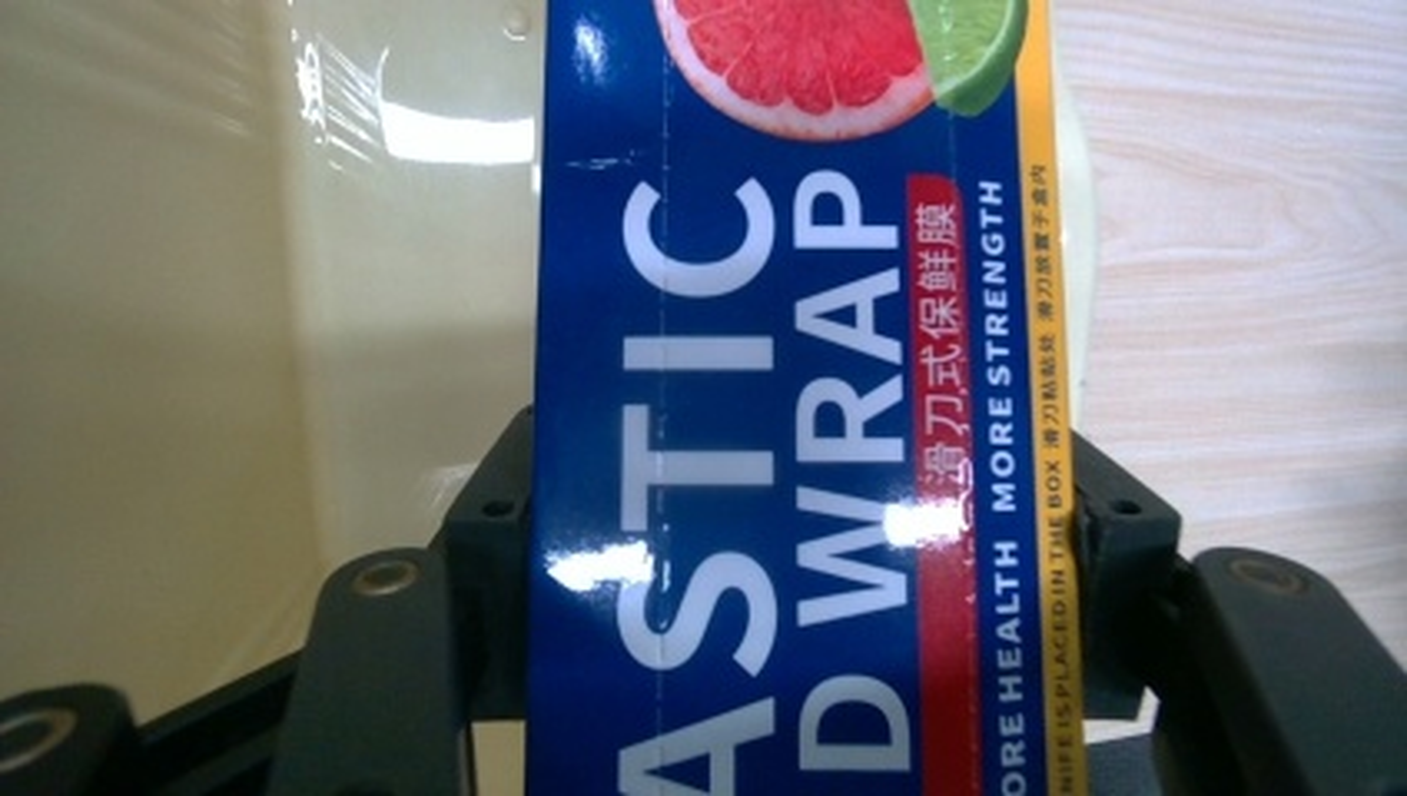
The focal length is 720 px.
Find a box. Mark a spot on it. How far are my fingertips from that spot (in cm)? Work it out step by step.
Where the fingertips would meet: pixel (769, 439), depth ≈ 11.2 cm
Box: pixel (808, 611), depth ≈ 7.0 cm
Ahead = object depth - fingertip depth = 7.0 - 11.2 = -4.2 cm
Right of the fingertips ≈ 0.0 cm
Down from the fingertips ≈ 1.4 cm
Distance = sqrt(ahead^2 + right^2 + down^2) = sqrt((-4.2)^2 + 0.0^2 + 1.4^2) = 4.4 cm
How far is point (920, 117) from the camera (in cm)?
7.3
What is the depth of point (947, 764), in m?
0.069
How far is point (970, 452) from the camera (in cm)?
7.1
